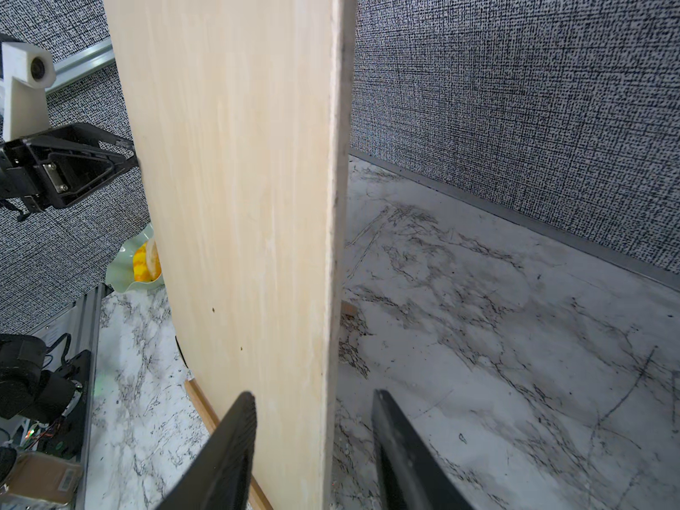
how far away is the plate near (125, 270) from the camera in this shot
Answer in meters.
0.628
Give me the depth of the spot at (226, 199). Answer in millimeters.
162
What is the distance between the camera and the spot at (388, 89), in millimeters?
571
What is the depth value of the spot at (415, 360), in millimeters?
375
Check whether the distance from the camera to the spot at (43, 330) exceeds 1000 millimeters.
no
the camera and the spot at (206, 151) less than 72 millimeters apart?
no
